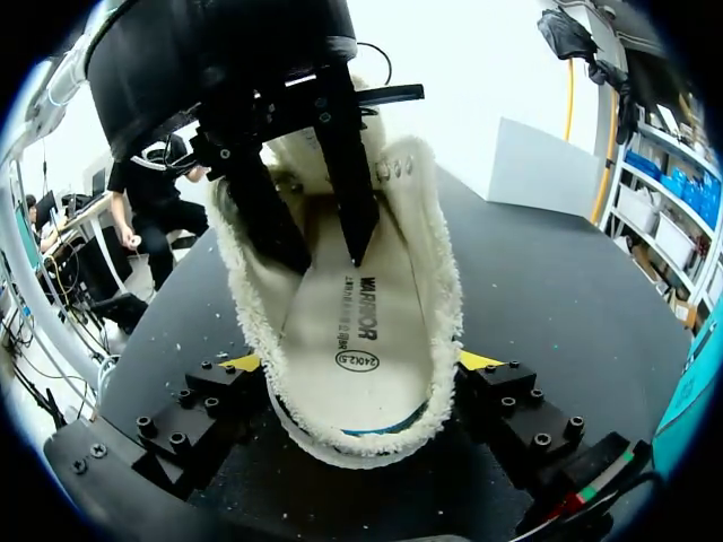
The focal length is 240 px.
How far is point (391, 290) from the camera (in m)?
0.128
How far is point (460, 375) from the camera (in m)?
0.082
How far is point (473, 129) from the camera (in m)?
0.328
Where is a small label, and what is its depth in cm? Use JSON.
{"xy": [353, 360], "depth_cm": 9.9}
